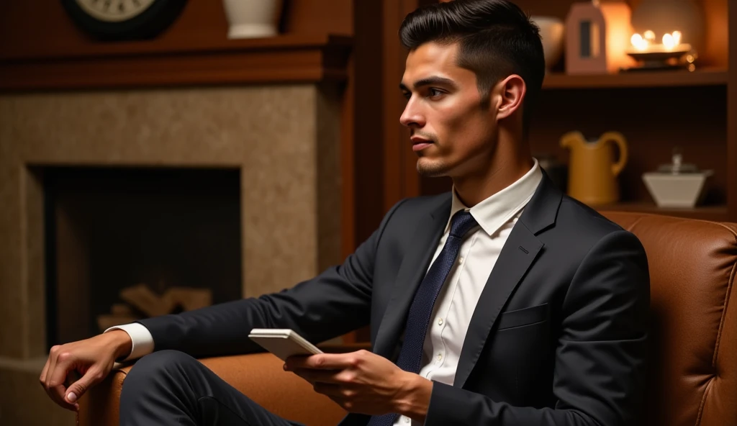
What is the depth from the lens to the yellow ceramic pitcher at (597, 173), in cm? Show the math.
Opposite edges: (605, 132), (604, 205)
True size across the view ≈ 20.4 cm
Size in pixels = √((605 - 604)² + (205 - 132)²) = 73 px
Focal length ≈ 860 px
Depth = focal length × true size / size in pixels = 860 × 20.4 / 73 = 240.3 cm
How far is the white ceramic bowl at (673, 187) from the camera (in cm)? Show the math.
Opposite edges: (642, 175), (712, 174)
True size across the view ≈ 18.8 cm
Size in pixels = √((712 - 642)² + (175 - 174)²) = 70 px
Depth = focal length × true size / size in pixels = 860 × 18.8 / 70 = 231.0 cm
